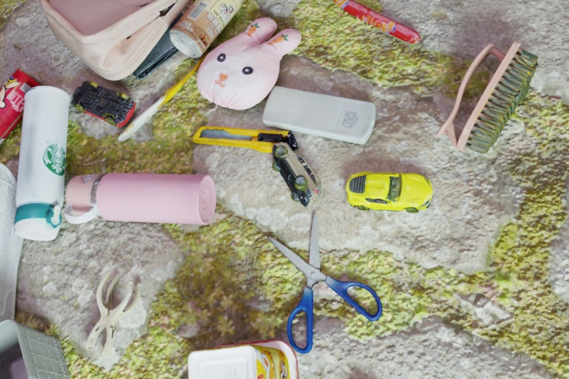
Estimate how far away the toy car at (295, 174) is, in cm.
86.7
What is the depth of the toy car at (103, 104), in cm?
100.8
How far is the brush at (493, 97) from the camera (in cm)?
82.3
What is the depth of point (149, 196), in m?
0.862
